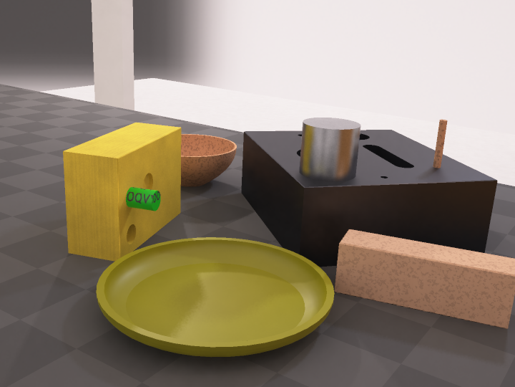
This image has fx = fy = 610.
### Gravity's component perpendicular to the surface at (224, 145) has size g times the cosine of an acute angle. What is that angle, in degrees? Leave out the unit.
79

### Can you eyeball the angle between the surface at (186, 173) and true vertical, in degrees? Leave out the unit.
34

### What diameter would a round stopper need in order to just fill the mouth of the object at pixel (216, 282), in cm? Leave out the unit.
14

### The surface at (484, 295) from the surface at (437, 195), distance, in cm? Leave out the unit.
10

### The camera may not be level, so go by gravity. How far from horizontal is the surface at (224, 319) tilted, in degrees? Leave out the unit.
0

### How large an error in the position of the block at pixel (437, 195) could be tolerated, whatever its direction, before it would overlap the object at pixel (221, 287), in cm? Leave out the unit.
1

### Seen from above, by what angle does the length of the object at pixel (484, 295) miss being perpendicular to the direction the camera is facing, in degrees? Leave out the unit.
21

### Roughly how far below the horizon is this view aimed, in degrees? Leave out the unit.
18

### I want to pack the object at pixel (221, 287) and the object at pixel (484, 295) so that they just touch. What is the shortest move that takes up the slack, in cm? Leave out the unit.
1

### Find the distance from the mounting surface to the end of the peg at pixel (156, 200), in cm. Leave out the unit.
2

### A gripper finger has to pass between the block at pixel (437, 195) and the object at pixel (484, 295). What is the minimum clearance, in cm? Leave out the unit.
2

